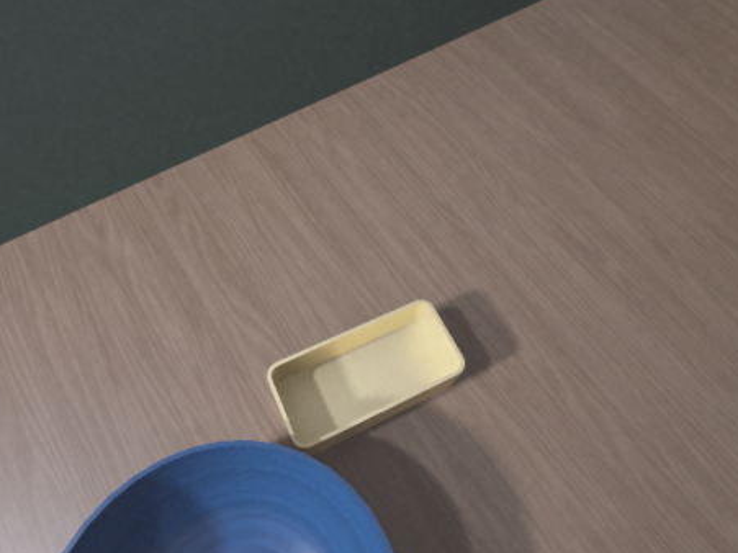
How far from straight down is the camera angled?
27 deg
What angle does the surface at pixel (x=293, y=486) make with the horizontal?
56 deg
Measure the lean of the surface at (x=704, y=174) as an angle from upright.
90 deg
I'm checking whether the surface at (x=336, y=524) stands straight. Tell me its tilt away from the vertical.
36 deg
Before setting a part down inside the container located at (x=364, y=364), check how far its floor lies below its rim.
0.035 m
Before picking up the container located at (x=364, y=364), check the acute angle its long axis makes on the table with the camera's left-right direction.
26 deg
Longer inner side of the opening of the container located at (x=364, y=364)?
0.121 m
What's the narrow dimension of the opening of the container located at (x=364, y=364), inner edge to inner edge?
0.055 m
